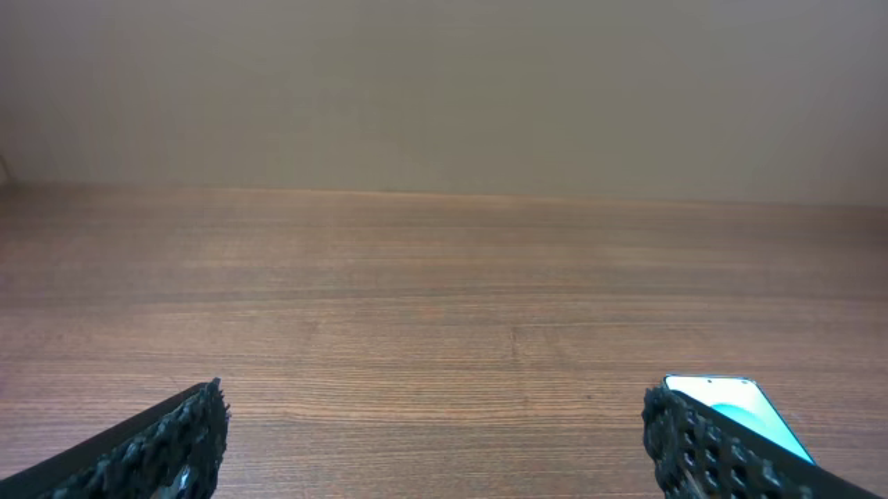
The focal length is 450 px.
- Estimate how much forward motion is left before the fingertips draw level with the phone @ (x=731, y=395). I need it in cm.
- 17.2 centimeters
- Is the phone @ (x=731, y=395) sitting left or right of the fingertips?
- right
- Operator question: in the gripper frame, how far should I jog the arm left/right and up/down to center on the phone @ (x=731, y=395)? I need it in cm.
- 20.7 centimeters right and 16.3 centimeters down
